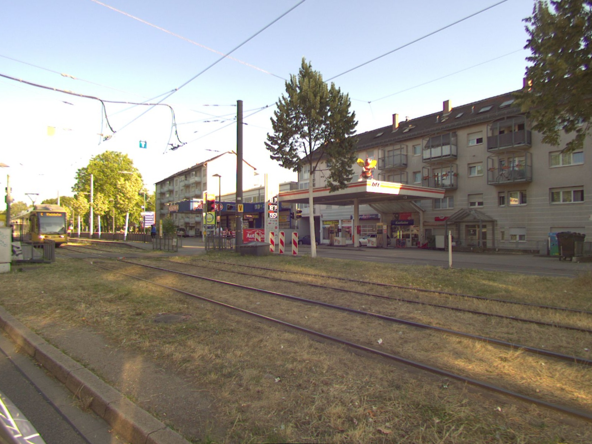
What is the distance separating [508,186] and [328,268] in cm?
2712

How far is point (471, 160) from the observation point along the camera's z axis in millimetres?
35642

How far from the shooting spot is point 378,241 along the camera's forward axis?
3323cm

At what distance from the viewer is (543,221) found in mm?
30812

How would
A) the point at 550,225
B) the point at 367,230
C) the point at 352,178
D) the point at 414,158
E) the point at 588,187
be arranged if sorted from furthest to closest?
the point at 367,230 > the point at 414,158 > the point at 550,225 > the point at 588,187 > the point at 352,178

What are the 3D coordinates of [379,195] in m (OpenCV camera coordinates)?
(7.34, -2.27, 32.32)

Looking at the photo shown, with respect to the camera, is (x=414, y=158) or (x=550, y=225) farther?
(x=414, y=158)

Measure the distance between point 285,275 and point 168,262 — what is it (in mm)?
7126

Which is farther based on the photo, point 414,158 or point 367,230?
point 367,230

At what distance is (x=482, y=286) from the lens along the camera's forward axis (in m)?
8.94

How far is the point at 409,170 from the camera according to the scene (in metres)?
41.0

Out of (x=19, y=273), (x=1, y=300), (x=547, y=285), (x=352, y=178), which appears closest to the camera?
(x=1, y=300)

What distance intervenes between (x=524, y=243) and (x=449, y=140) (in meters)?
11.5

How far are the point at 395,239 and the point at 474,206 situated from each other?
32.4ft

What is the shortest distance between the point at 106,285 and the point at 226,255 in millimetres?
10077

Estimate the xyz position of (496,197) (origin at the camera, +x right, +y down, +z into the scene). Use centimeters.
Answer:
(1832, -216, 3374)

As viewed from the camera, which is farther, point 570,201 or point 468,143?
point 468,143

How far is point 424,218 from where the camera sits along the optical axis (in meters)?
39.5

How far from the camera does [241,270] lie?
43.7ft

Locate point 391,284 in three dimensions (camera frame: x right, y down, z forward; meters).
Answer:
(2.50, 1.60, 9.73)

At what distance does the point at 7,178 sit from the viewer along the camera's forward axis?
1401cm

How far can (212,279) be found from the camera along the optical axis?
10.5 meters

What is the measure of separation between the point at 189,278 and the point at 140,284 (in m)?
1.66
